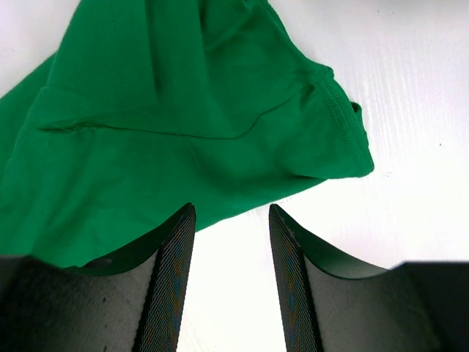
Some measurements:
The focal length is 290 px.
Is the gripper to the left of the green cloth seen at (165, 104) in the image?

No

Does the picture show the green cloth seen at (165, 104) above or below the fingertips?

In the picture, the green cloth seen at (165, 104) is above the fingertips.

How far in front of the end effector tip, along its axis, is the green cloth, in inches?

3.0 in or so.

